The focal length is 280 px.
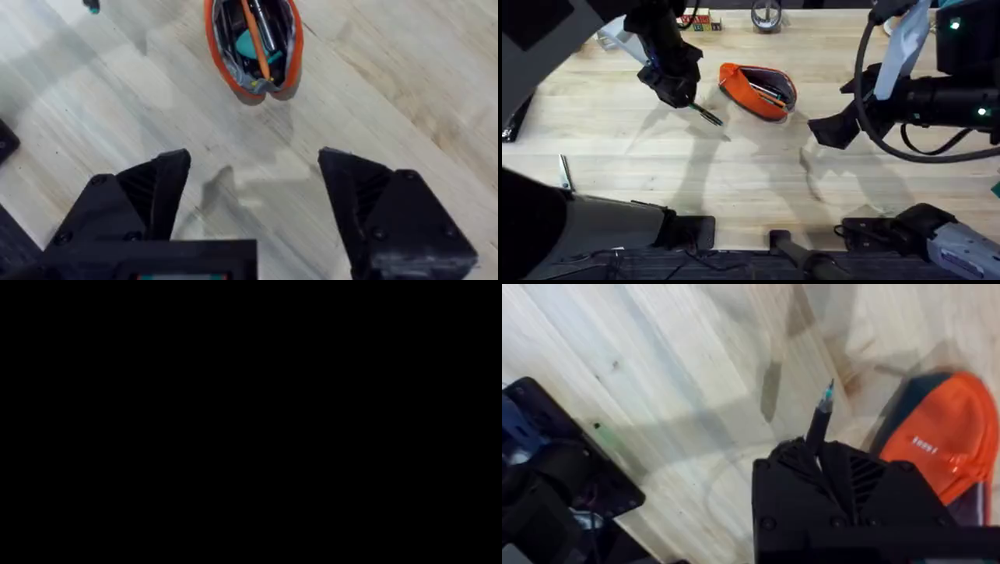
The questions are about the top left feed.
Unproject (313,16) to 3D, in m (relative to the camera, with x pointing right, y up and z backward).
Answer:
(0.084, 0.162, -0.386)

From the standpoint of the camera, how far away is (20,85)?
0.381m

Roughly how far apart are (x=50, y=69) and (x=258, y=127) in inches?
11.51

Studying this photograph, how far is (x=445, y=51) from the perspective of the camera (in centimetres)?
37.8

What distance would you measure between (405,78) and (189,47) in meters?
0.290

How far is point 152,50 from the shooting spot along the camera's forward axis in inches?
15.14

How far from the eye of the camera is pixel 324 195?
1.186 ft

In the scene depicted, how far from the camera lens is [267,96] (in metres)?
0.376

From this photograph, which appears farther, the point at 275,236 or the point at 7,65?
the point at 7,65

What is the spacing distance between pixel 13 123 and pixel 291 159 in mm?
369

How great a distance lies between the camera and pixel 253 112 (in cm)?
37.4

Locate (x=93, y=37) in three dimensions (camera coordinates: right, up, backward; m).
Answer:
(-0.216, 0.134, -0.387)

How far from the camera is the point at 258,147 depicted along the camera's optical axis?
369 mm

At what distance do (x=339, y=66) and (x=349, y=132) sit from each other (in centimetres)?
8.8

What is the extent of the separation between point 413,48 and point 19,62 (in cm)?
53.0

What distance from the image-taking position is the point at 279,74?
0.347m

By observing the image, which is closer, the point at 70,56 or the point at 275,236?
the point at 275,236

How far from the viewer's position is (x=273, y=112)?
37.3 cm

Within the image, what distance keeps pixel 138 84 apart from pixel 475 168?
0.451m

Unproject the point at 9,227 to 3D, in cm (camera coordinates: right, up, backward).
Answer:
(-30.7, -11.6, -36.0)
